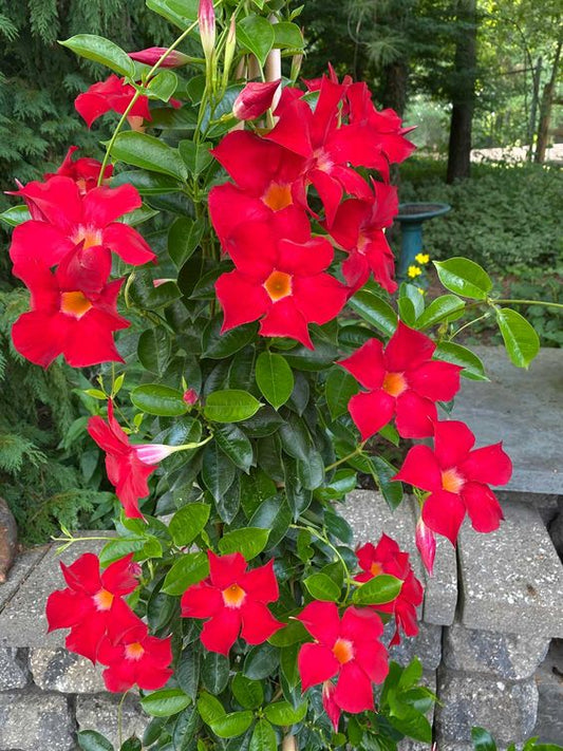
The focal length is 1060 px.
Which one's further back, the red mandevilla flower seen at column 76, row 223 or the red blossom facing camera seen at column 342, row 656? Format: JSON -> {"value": "red blossom facing camera"}
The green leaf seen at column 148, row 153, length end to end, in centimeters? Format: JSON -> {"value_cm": 6.1}
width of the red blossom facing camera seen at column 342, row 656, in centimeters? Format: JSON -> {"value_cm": 7.6}
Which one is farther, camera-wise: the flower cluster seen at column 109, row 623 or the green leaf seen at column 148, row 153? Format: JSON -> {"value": "flower cluster"}
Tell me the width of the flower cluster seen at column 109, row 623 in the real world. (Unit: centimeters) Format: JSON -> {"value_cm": 9.4}
